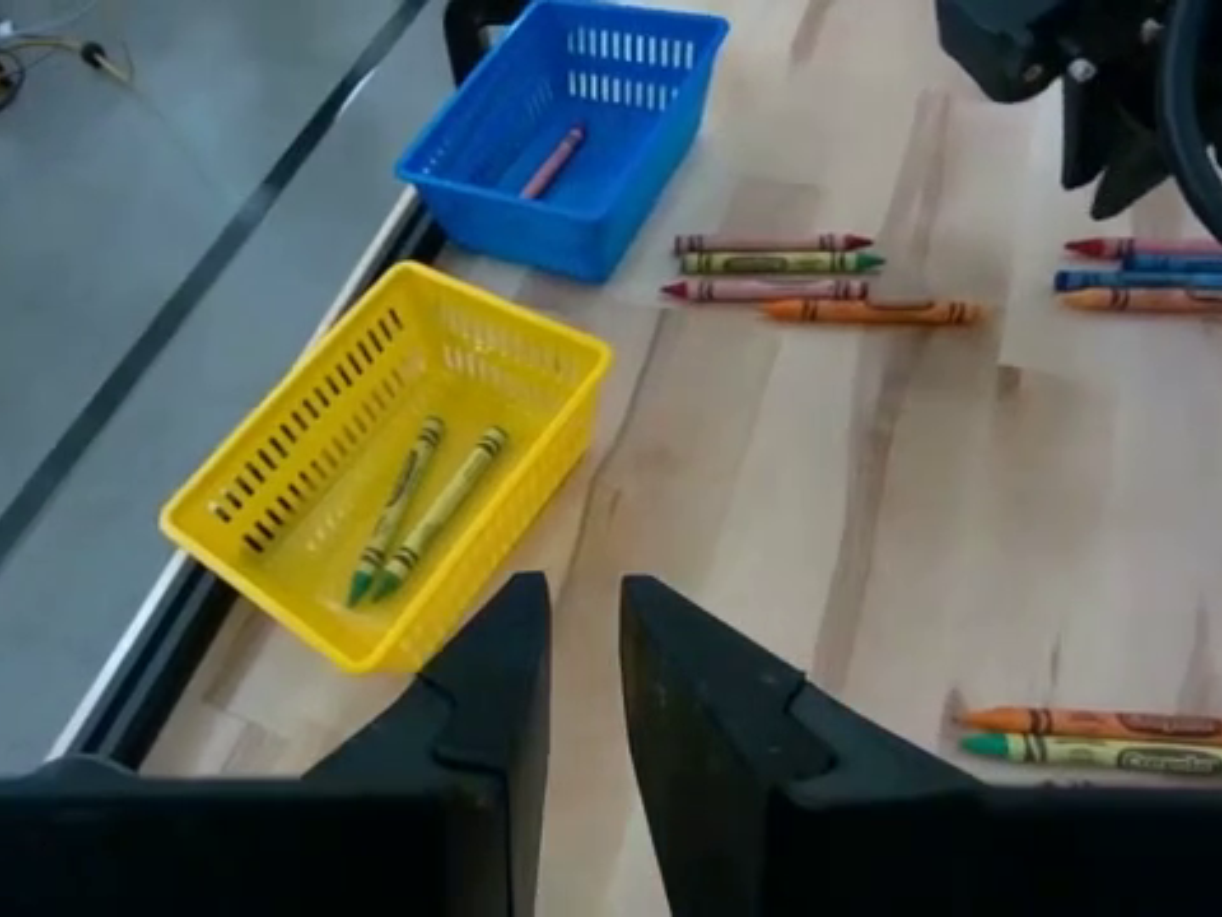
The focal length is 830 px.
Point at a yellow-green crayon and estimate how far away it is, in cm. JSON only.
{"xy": [406, 559], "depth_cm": 33.6}
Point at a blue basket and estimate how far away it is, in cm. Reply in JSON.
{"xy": [596, 64], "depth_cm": 45.9}
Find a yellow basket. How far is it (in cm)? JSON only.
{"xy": [439, 352], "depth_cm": 38.0}
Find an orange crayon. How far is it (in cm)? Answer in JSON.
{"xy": [1039, 722], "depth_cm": 26.5}
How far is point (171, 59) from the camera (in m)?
2.262
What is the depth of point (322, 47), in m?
2.148
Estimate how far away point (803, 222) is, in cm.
40.5
